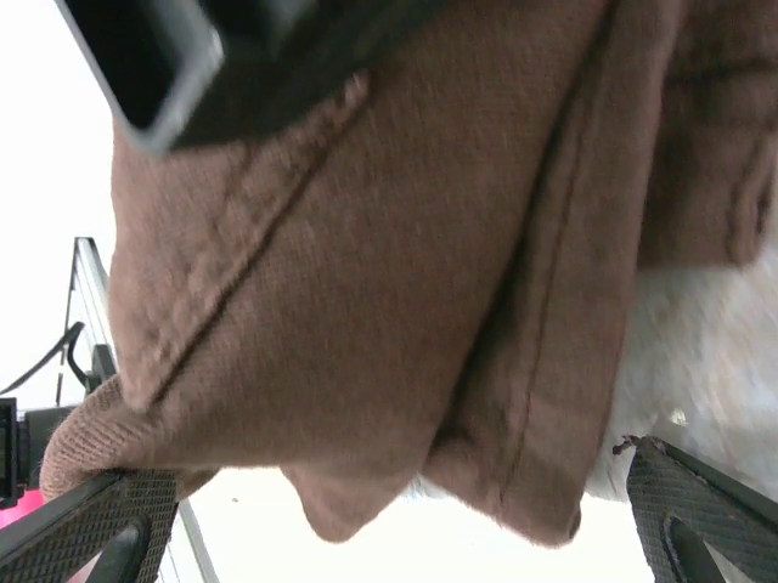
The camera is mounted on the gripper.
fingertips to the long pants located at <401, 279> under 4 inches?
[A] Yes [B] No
A
